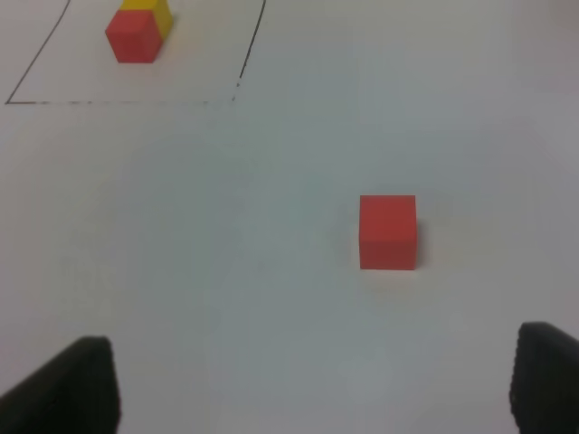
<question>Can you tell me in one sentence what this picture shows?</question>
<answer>A pale surface has a red block sitting by itself, with another red block and a yellow one near some thin black lines at the upper left, and two dark, blurry gripper fingers at the lower corners.</answer>
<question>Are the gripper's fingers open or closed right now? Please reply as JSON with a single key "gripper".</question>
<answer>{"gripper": "open"}</answer>
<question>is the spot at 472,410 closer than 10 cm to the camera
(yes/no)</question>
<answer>No.</answer>
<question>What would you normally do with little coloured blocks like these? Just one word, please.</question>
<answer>Stacking</answer>
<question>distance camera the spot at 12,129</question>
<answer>About 55 cm.</answer>
